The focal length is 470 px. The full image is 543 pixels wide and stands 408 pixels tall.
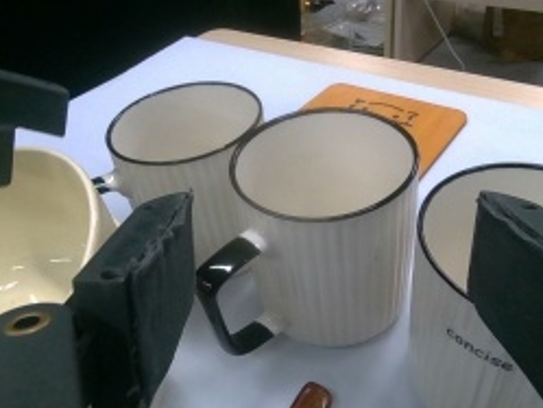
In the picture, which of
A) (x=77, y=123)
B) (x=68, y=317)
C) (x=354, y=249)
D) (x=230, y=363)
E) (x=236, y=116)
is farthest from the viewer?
(x=77, y=123)

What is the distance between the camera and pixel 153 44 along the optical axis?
1498 mm

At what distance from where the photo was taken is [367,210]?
186mm

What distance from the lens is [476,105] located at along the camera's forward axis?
0.414 m

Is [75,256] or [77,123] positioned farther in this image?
[77,123]

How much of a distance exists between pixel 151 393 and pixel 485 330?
4.56 inches

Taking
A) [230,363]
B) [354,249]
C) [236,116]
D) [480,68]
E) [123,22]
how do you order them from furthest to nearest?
[480,68]
[123,22]
[236,116]
[230,363]
[354,249]

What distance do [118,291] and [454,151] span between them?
13.62 inches

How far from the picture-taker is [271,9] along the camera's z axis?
1.568m

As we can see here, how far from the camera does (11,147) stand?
0.553 feet

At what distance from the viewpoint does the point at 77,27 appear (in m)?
1.263

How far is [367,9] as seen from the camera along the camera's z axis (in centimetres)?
226.1

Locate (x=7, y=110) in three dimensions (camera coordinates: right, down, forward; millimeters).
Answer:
(-121, -43, 219)

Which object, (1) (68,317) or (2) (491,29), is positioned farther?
(2) (491,29)

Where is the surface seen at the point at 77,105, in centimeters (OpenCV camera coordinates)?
(-20.7, -10.5, 51.1)

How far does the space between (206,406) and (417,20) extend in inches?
74.58

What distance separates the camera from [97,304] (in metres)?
0.071

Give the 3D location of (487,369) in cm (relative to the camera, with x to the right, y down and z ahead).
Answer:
(7.5, 5.7, 16.2)

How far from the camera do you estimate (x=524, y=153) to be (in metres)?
0.356

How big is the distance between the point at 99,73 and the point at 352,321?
4.345 feet
